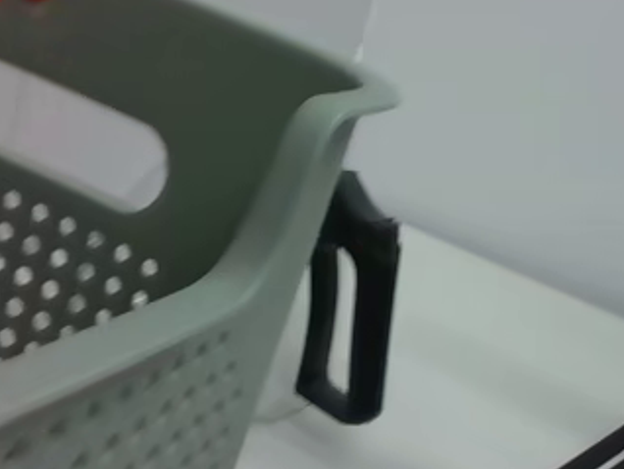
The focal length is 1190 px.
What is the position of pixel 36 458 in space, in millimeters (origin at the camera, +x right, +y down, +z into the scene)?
(-44, 36, 196)

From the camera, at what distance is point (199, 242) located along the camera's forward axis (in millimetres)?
332

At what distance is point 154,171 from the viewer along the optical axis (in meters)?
0.734

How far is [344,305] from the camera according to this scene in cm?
56.7

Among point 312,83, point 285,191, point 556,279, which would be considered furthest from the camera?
point 556,279

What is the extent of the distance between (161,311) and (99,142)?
47.7 cm

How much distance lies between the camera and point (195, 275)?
0.334m

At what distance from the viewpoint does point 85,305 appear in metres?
0.352

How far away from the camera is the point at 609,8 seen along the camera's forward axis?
0.852m

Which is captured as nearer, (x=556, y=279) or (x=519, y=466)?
(x=519, y=466)

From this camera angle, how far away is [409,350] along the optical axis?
0.683 metres

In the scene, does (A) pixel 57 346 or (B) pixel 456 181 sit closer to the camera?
(A) pixel 57 346

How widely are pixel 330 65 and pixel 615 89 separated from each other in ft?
1.963

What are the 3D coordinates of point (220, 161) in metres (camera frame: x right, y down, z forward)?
(-0.025, -0.020, 0.327)

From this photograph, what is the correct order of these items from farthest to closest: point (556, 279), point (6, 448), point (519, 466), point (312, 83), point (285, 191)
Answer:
1. point (556, 279)
2. point (519, 466)
3. point (312, 83)
4. point (285, 191)
5. point (6, 448)

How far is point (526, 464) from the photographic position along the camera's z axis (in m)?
0.582

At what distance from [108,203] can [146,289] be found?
0.090 feet

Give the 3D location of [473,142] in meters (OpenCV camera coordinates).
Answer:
(0.123, -0.071, 0.907)

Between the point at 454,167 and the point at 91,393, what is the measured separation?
29.31 inches

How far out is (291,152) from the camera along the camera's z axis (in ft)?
0.782

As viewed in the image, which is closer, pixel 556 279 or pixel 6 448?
pixel 6 448

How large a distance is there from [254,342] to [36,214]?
0.112m

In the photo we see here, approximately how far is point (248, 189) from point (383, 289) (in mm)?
190
